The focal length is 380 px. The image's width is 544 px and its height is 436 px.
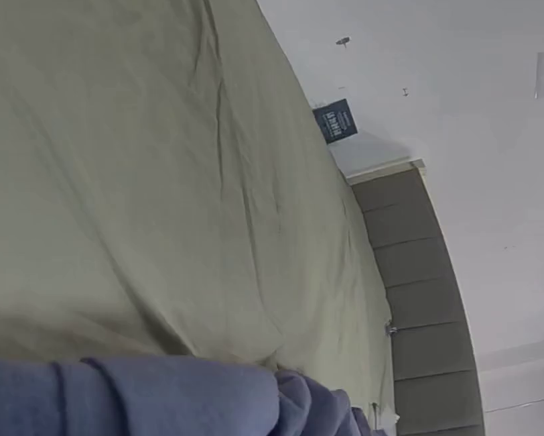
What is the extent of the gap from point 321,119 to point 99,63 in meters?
1.285

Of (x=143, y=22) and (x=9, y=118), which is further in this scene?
(x=143, y=22)

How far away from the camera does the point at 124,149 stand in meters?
0.165

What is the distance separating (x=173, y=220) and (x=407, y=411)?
1.080m

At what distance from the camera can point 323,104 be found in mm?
1345

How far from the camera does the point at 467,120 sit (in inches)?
56.26

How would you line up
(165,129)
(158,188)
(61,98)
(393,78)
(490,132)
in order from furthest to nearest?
(490,132) → (393,78) → (165,129) → (158,188) → (61,98)

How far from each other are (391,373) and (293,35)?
1.036 m

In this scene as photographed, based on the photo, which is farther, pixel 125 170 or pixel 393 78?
pixel 393 78

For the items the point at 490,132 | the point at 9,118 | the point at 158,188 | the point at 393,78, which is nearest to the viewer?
the point at 9,118

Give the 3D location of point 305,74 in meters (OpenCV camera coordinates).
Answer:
(0.126, -0.474, 1.236)

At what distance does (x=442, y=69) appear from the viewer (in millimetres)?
1248

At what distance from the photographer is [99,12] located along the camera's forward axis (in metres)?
0.184

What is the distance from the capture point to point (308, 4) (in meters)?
1.038

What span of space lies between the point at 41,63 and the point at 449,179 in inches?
71.53

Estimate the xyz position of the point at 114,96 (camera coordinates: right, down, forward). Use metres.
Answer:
(-0.072, -0.062, 0.171)

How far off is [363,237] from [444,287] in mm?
327

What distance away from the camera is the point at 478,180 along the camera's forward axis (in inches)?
66.89

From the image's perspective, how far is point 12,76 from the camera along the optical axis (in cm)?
11.2

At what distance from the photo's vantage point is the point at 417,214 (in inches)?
54.17

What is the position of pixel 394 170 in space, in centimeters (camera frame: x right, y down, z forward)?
(50.0, -20.8, 154.0)

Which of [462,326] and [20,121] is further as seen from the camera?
[462,326]

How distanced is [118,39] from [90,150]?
9.1 centimetres
